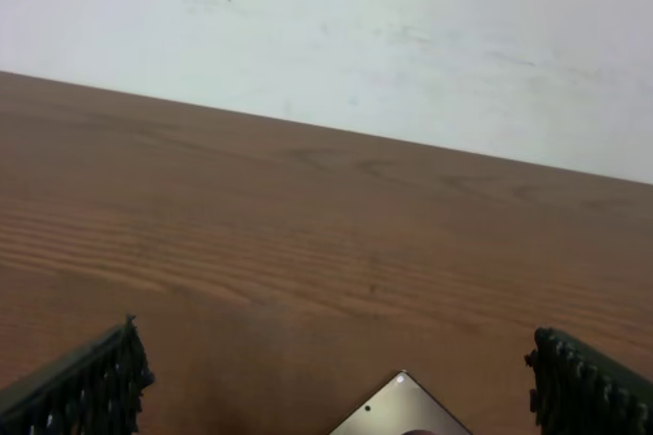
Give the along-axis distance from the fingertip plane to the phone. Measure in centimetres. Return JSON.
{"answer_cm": 10.0}
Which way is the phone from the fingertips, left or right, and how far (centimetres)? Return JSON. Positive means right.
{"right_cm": 3.1}
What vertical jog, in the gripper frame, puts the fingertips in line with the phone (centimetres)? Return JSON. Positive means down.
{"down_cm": 15.0}
